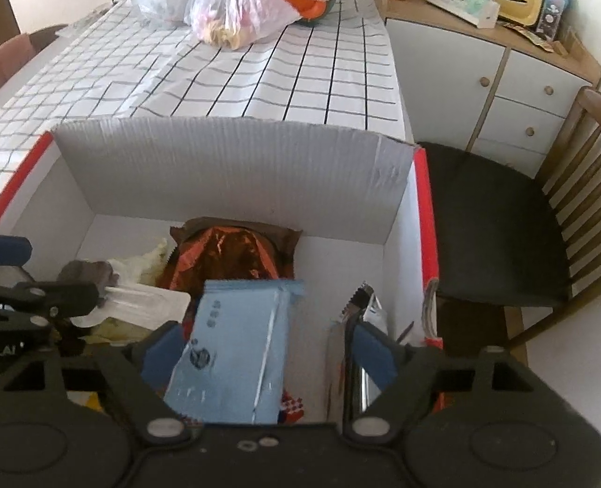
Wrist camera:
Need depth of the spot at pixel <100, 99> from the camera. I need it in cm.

The depth is 41.2 cm.

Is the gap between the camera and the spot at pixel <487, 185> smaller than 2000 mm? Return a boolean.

true

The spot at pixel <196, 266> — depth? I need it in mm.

I'd estimate 209 mm.

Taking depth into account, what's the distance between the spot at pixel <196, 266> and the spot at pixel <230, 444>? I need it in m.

Around 0.167 m.

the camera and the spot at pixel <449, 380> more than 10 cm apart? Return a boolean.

false

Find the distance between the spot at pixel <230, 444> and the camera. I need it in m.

Somewhere near 0.052 m.

